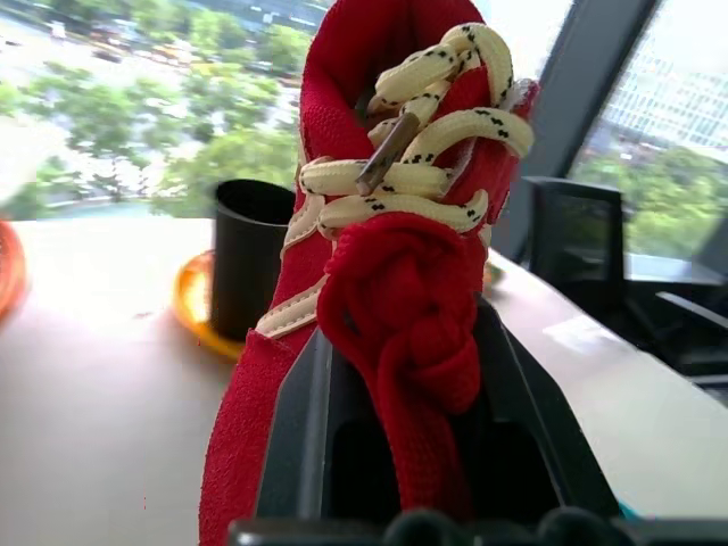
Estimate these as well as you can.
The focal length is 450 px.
For the log: distance between pixel (265,361) and pixel (108,261), in m?
Answer: 0.408
closer to camera: pixel (374,262) or pixel (190,354)?
Answer: pixel (374,262)
Who's closer to the camera, pixel (499,167) or pixel (309,60)?
Answer: pixel (499,167)
Find the distance between pixel (108,261) and the camera. Measure in m.
Answer: 0.432
Along the viewing direction, how far away is pixel (439,198), in m?
Answer: 0.078
